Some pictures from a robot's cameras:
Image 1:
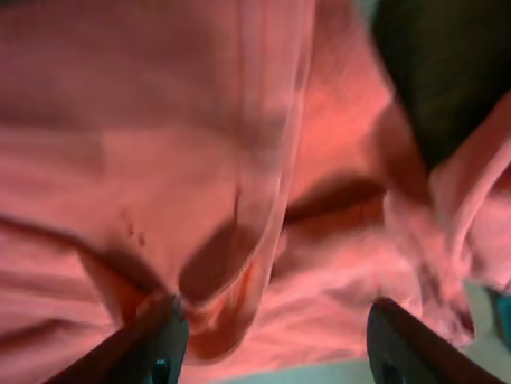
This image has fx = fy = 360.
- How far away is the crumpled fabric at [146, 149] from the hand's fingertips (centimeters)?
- Measured from the fingertips, the crumpled fabric at [146, 149] is 6.8 centimetres away.
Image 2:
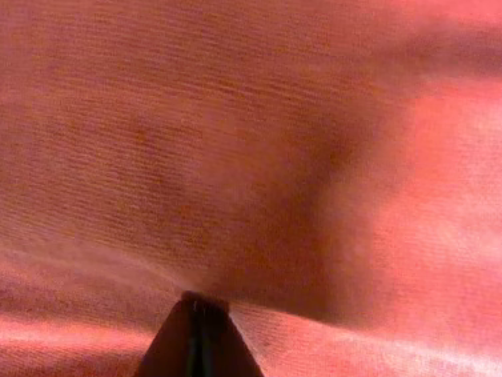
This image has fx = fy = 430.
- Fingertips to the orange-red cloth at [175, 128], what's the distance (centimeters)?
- From the fingertips, the distance to the orange-red cloth at [175, 128] comes to 4.3 centimetres.
